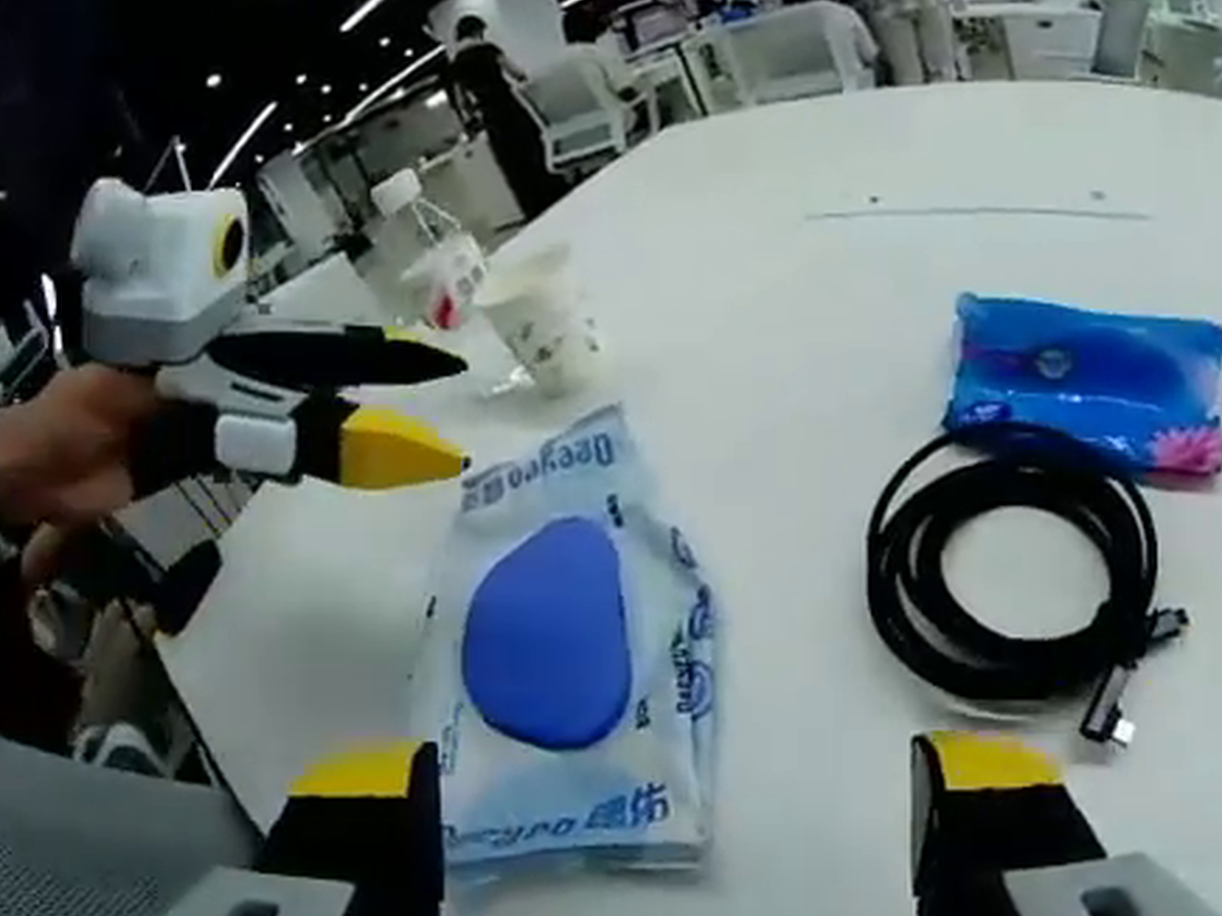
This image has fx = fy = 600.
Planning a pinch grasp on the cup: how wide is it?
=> Probably around 5.2 cm.
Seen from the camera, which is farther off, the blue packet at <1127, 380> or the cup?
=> That would be the cup.
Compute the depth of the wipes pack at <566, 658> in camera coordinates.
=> That's 21.4 cm.
